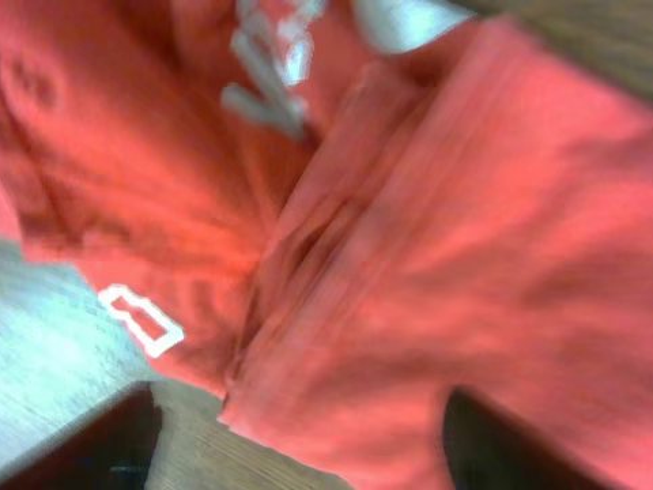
> Give the depth of the point at [2, 272] relative to the camera. (Unit: centimetres)
around 23.0 centimetres
> Need depth of the point at [644, 26] from the camera. (Unit: centimetres)
around 14.4 centimetres
> Need to know the nearer one: the point at [17, 276] or the point at [582, 419].
the point at [582, 419]
> Depth reading at the point at [419, 260], in centimetres?
around 13.9 centimetres
> The point at [2, 272] and the point at [119, 360]: distance, in centimetres?
around 8.7 centimetres
